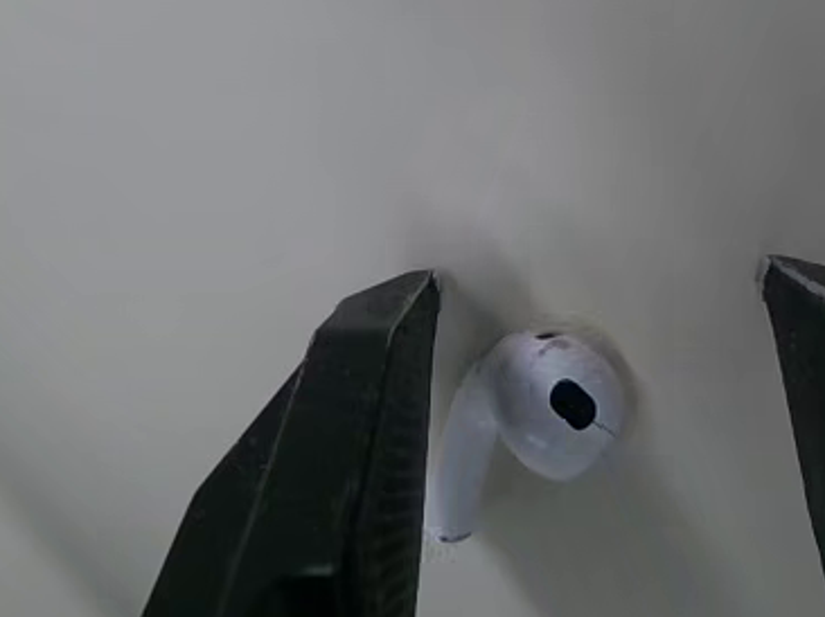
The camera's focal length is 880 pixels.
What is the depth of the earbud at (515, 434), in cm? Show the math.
Real span ≈ 1.6 cm
Edge pixels: (475, 361), (540, 477)
Span in pixels = √((540 - 475)² + (477 - 361)²) = 133 px
Depth = focal length · real span / span in pixels = 880 · 1.6 / 133 = 10.6 cm
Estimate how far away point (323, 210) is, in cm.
10.4
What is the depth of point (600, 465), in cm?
10.5
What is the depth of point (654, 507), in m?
0.105
